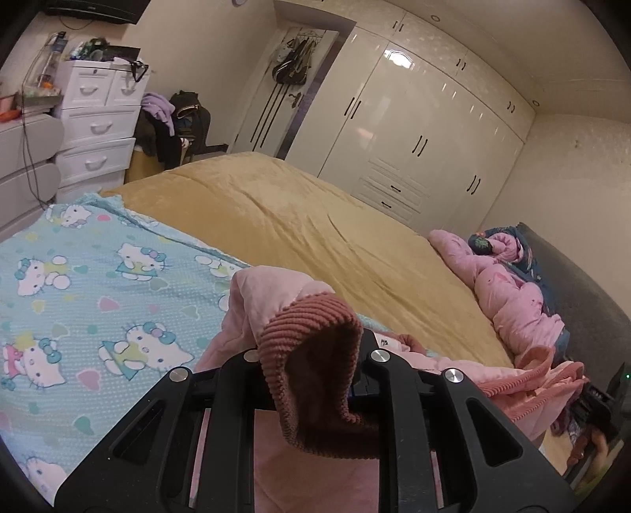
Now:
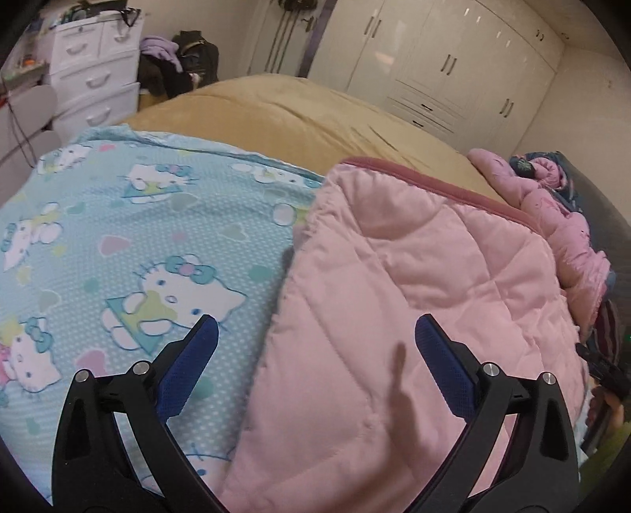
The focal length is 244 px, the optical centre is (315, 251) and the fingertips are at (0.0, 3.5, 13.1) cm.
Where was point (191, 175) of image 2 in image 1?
[165, 262]
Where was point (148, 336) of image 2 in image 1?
[129, 369]
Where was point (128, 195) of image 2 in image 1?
[120, 269]
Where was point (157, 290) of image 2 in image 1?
[137, 342]
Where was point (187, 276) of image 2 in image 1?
[157, 337]
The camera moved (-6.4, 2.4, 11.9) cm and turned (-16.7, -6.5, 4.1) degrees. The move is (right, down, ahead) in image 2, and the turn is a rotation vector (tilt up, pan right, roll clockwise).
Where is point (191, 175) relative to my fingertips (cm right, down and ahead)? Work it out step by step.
Match in image 1: (165, 262)
Lens distortion: too large to triangulate
Depth ≈ 28.8 cm
Right of the camera ≈ -16.8 cm
Down from the camera ≈ -10.3 cm
Offset = (right, down, depth) − fingertips = (-16.8, -10.3, 28.8) − (0.0, 3.5, 13.1) = (-16.8, -13.8, 15.7) cm
Is that point where the fingertips would close? no
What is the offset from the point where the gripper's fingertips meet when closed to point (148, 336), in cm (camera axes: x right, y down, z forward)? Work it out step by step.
Match in image 1: (129, 369)
Lens distortion: too large to triangulate
Depth ≈ 15.4 cm
Right of the camera ≈ -13.5 cm
Down from the camera ≈ 6.9 cm
Offset = (right, down, depth) − fingertips = (-13.5, 6.9, 15.4) − (0.0, 3.5, 13.1) = (-13.5, 3.4, 2.3) cm
Is that point where the fingertips would close? no
